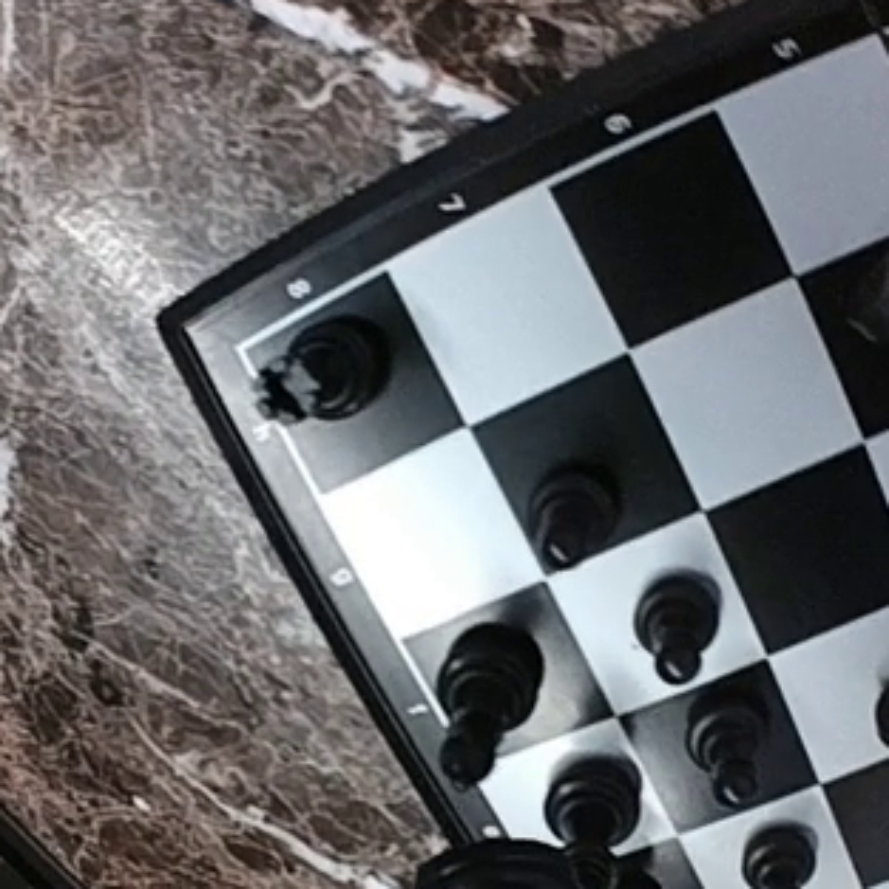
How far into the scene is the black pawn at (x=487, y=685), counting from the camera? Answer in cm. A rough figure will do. 18 cm
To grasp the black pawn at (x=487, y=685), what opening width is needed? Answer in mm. 16 mm
